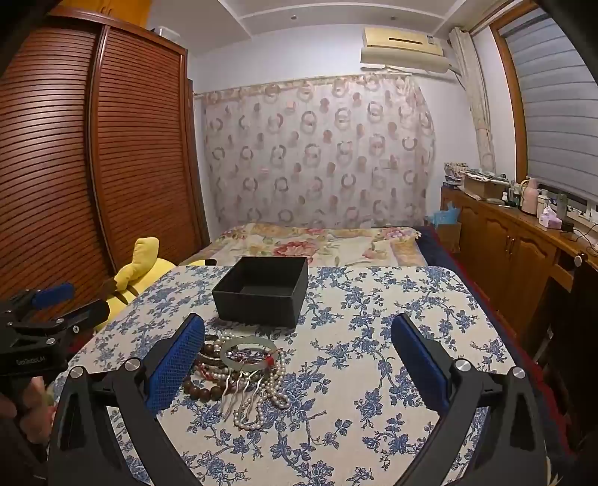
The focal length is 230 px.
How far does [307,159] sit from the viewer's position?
81.21 inches

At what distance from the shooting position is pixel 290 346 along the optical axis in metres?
0.292

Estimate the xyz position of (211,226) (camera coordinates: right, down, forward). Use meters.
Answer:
(-0.952, -0.286, 2.413)

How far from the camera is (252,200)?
2.297 meters

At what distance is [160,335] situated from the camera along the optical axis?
1.027 feet

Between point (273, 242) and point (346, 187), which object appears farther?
point (346, 187)

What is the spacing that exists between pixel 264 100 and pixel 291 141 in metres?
0.526

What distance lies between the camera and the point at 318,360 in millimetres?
265

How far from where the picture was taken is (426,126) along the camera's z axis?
171.2 cm

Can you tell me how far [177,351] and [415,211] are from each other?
235.0cm

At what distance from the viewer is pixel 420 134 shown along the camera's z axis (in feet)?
5.753

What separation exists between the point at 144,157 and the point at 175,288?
2.857ft

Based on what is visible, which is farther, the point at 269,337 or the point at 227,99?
the point at 227,99

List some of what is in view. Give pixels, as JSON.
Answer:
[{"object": "box", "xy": [263, 294]}, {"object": "jade bangle", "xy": [248, 354]}, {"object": "wooden cabinet", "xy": [523, 254]}]

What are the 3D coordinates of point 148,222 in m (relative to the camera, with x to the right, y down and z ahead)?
(-0.754, -0.147, 0.977)

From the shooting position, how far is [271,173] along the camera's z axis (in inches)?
85.04

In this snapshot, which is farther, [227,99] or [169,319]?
[227,99]

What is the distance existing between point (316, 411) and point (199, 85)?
2832 millimetres
